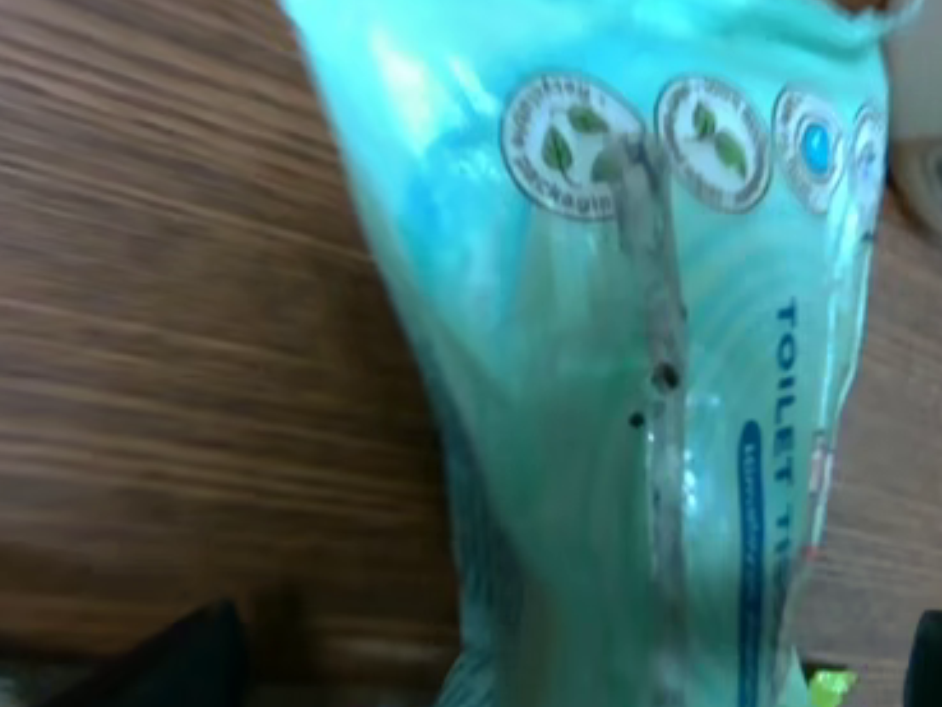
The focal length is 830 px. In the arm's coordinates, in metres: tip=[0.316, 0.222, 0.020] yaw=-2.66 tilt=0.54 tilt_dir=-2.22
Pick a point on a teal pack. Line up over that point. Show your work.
Teal pack: at (578, 310)
Spot straight below the gripper: (572, 648)
Error right in the image ≈ 0.003 m
Error up in the image ≈ 0.039 m
Image right, in the arm's axes = (cos(yaw), sin(yaw)) = (cos(-2.66), sin(-2.66)) = (-0.886, -0.463)
Image up, in the arm's axes = (-sin(yaw), cos(yaw)) = (0.463, -0.886)
Move = error right × image right + error up × image up = 0.003 × (-0.886, -0.463) + 0.039 × (0.463, -0.886) = (0.015, -0.036) m
Target = tip + move = (0.316, 0.222) + (0.015, -0.036) = (0.331, 0.186) m
Distance to move = √(0.015² + (-0.036)²) = 0.039 m
Lined up already (within 0.02 m)? 0.039 ≥ 0.02, so no
